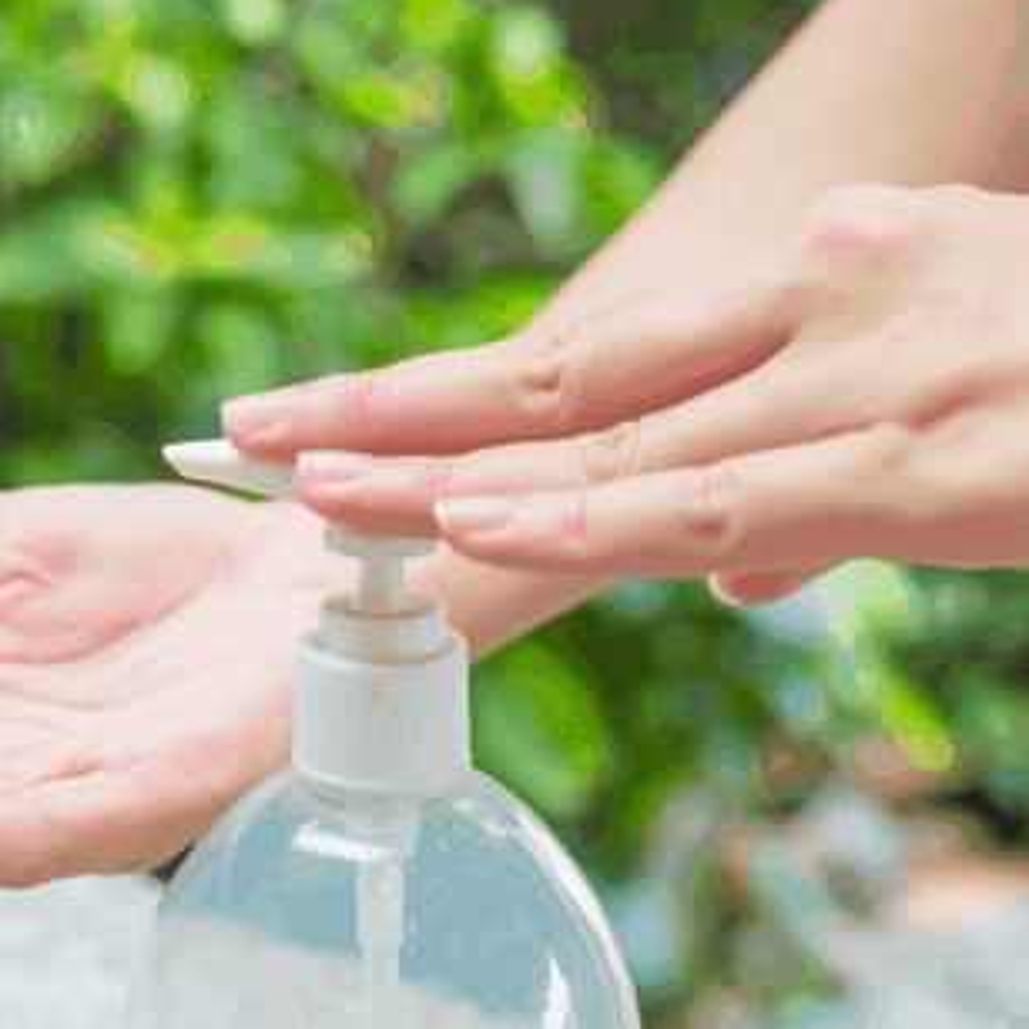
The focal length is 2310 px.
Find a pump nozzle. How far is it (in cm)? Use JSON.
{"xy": [336, 537], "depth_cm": 36.9}
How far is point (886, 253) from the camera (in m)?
0.37
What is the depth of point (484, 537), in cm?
34.7
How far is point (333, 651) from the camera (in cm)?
37.6
